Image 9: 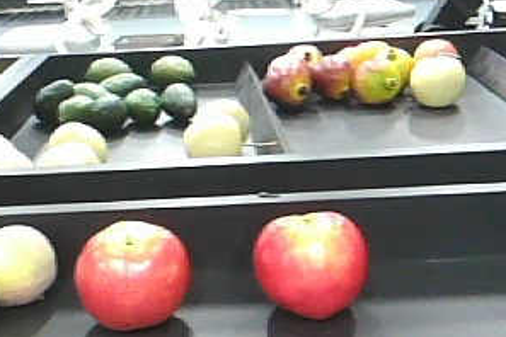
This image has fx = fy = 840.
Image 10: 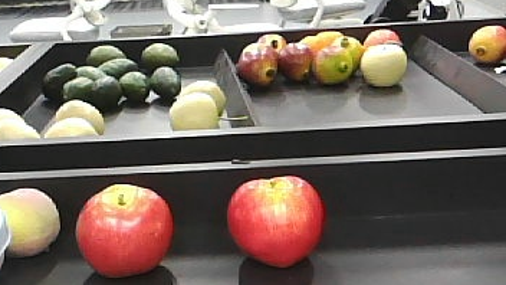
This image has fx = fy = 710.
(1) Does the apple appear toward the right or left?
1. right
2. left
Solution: 2
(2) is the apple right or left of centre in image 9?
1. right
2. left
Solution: 2
